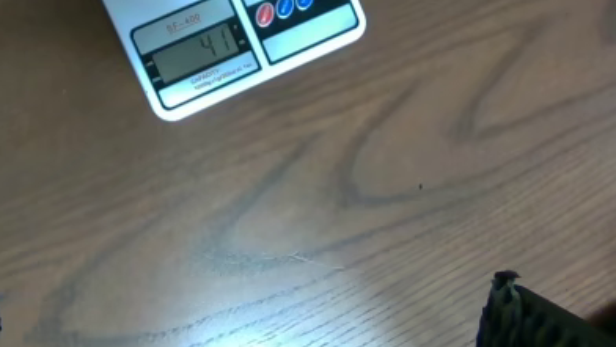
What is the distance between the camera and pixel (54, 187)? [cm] Pixel (54, 187) sits about 30.5 cm away.
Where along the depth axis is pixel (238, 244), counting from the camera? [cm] Estimated at 33.1 cm.
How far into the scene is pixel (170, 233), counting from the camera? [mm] 321 mm.
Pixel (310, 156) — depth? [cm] It's roughly 34.4 cm from the lens.
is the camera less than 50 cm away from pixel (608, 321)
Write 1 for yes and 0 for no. 1
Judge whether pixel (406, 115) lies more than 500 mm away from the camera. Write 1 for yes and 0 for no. 0
